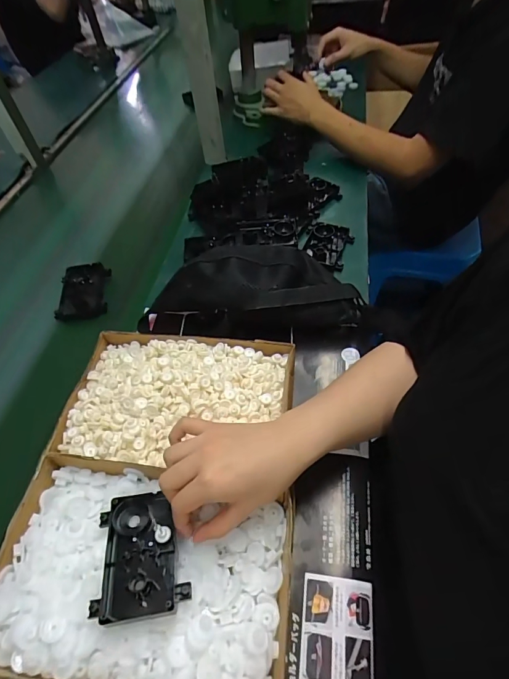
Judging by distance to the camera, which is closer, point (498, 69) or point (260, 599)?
point (260, 599)

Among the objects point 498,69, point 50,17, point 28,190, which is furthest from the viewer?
point 50,17

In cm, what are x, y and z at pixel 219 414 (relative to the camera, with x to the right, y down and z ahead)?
(-4.0, 8.4, 42.6)

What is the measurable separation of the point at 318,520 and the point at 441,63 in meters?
0.82

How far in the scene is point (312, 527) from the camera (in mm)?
395

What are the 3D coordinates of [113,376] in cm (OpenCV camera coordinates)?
(-17.2, 4.5, 46.2)

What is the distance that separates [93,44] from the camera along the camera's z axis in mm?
1007

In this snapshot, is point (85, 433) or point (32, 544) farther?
point (85, 433)

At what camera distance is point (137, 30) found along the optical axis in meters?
1.07

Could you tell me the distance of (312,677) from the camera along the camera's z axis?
32.5 cm

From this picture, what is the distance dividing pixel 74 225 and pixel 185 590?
926 mm

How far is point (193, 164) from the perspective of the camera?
0.80 metres

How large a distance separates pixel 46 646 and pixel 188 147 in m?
0.85

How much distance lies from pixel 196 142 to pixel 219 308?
0.51 m

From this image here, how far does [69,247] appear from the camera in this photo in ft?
3.12

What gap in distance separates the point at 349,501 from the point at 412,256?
2.417 ft

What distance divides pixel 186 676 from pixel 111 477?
18.8 centimetres

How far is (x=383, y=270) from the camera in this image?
3.250 ft

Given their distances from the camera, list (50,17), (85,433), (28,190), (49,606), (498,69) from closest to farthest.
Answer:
1. (49,606)
2. (85,433)
3. (498,69)
4. (28,190)
5. (50,17)

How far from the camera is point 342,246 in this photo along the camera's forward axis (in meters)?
0.64

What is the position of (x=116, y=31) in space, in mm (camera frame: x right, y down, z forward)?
(-391, -871, 1075)

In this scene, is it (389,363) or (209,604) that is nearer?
(209,604)

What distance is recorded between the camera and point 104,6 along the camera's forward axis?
3.350ft
